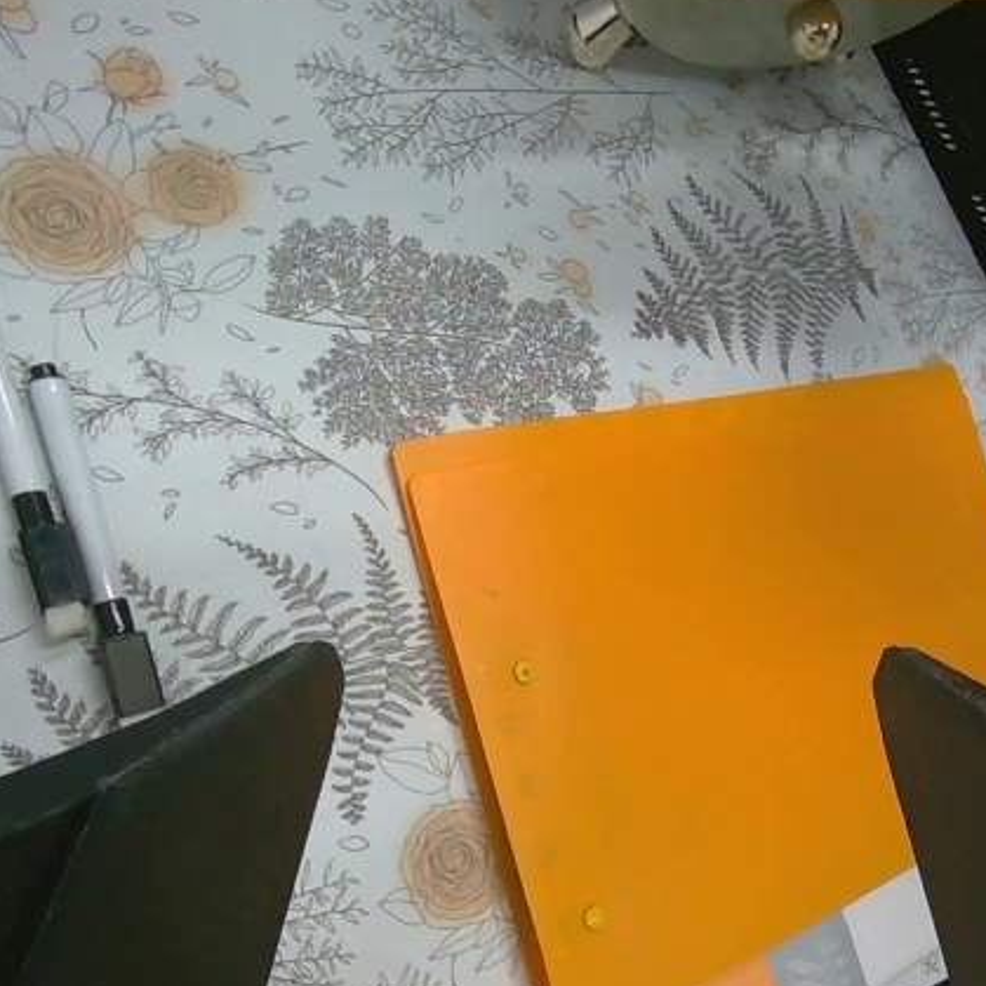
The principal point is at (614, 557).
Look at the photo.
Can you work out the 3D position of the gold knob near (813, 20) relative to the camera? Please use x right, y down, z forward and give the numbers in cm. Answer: 8.1, -22.0, 37.5
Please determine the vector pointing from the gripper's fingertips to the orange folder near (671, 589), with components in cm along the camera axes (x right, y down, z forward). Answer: 2.4, -0.5, 20.9
